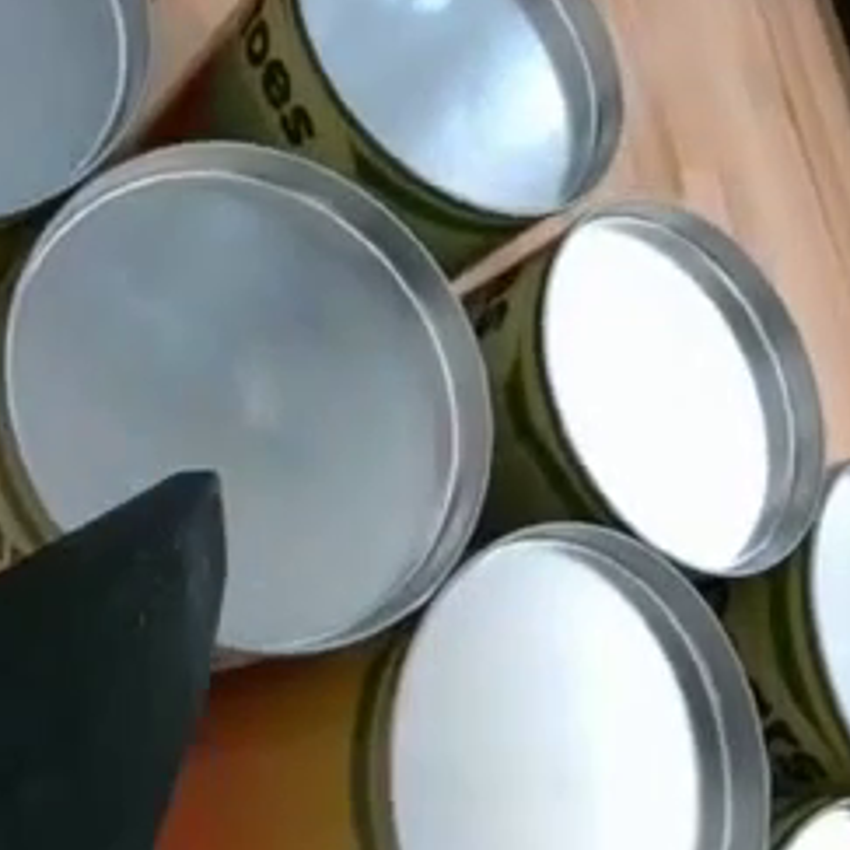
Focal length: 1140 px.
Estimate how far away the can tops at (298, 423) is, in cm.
15.0
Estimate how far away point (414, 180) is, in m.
0.18
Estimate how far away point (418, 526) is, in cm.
15.6
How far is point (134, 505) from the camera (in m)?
0.10
